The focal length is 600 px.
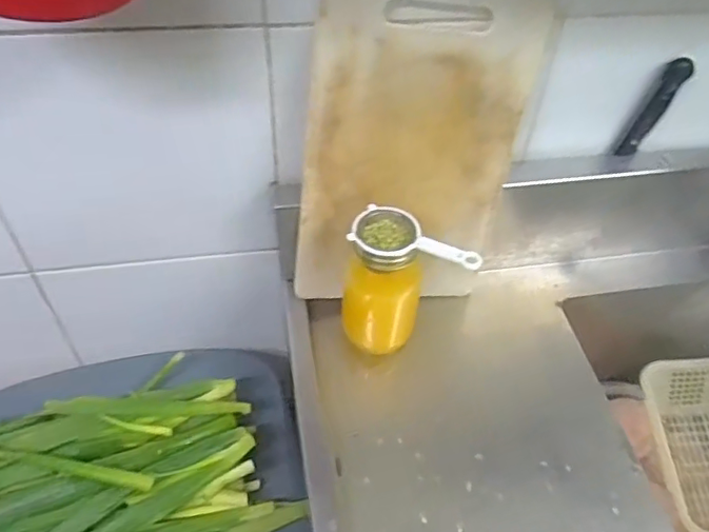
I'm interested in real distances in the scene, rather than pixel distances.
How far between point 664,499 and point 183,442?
676 mm

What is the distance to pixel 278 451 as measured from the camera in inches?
29.71

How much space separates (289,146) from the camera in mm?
679

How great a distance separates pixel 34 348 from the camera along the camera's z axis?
1051 mm

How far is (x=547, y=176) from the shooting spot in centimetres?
71.7

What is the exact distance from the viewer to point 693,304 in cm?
101.3

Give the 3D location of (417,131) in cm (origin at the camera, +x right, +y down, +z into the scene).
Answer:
(6.8, -14.4, 63.8)

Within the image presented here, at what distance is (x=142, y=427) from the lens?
0.693 m

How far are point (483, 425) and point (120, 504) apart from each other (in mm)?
394

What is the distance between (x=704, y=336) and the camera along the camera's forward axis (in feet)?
3.306

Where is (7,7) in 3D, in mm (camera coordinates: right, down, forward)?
(-232, -173, 411)

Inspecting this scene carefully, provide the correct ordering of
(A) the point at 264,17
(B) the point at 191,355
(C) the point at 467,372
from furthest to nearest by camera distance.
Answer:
(B) the point at 191,355
(C) the point at 467,372
(A) the point at 264,17

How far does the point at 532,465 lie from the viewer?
2.070ft

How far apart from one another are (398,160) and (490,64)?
5.31 inches

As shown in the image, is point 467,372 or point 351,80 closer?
point 351,80

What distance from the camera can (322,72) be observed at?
582 millimetres

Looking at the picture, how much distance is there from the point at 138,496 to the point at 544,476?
0.425 meters

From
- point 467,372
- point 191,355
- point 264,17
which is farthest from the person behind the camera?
point 191,355

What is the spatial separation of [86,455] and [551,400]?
0.516 meters

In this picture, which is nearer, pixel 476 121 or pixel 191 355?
pixel 476 121

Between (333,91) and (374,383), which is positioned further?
(374,383)

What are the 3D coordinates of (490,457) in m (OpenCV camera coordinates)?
(0.146, 0.205, 0.638)

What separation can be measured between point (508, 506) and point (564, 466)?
7.9 cm
